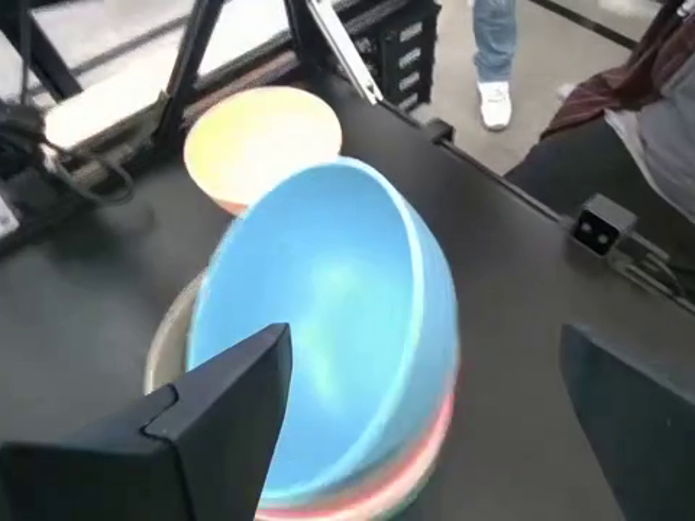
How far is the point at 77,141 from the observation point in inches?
22.25

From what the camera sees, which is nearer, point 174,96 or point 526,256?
point 526,256

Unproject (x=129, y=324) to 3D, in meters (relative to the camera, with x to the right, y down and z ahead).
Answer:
(-0.198, 0.059, 0.444)

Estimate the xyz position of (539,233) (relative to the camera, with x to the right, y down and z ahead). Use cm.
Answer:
(19.4, -2.7, 45.9)

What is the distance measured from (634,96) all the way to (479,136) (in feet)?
3.100

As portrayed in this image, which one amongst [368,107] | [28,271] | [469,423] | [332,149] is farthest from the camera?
[368,107]

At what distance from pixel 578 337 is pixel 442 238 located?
376 millimetres

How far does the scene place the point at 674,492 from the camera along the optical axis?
6.7cm

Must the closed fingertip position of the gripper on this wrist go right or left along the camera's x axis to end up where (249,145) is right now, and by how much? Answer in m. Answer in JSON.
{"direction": "left", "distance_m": 0.118}

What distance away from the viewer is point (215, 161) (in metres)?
0.473

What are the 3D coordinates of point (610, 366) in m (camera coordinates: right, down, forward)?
(0.048, 0.020, 0.082)

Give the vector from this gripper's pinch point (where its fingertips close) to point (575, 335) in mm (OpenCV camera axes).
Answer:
(30, -4, -10)

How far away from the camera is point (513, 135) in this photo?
1.716 metres

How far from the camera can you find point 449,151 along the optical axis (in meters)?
0.532

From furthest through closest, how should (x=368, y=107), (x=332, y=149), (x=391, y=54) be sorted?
1. (x=391, y=54)
2. (x=368, y=107)
3. (x=332, y=149)

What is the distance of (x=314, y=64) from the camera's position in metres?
0.624

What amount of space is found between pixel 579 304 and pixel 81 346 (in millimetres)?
452

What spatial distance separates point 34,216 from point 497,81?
1475 mm

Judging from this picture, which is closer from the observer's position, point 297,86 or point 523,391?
point 523,391

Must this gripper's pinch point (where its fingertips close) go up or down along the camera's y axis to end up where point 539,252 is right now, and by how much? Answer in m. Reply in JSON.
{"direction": "up", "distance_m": 0.028}

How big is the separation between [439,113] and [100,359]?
5.363 ft

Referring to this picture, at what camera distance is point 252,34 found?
25.91 inches

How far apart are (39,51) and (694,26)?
147.2 cm

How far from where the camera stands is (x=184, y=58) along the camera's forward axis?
0.519 m

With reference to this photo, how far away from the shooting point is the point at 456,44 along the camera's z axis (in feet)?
6.720

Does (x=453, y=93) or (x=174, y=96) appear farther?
(x=453, y=93)

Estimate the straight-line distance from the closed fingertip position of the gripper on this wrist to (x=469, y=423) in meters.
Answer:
0.292
